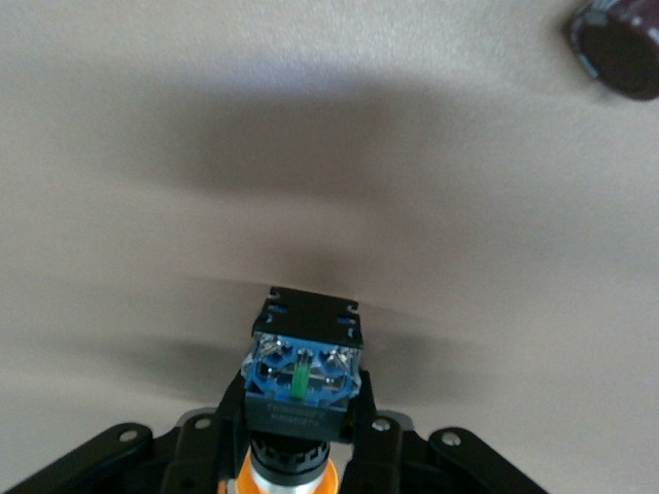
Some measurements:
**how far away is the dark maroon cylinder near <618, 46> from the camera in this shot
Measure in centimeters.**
Approx. 9.5 centimeters

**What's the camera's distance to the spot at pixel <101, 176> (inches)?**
Approx. 5.1 inches

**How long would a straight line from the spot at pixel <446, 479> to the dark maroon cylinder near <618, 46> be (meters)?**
Approx. 0.115 meters

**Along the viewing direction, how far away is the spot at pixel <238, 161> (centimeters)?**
Approx. 12.7 centimeters

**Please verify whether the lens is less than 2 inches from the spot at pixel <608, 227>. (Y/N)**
N

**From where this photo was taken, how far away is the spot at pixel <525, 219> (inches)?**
Approx. 5.2 inches

